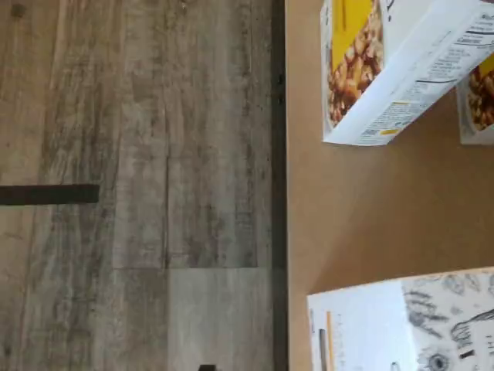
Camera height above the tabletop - 37.6 cm.
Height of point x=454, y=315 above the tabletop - 18.4 cm.
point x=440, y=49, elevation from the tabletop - 15.7 cm.
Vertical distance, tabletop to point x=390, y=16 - 14.8 cm.
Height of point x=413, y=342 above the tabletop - 18.1 cm.
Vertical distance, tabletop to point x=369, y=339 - 13.6 cm.
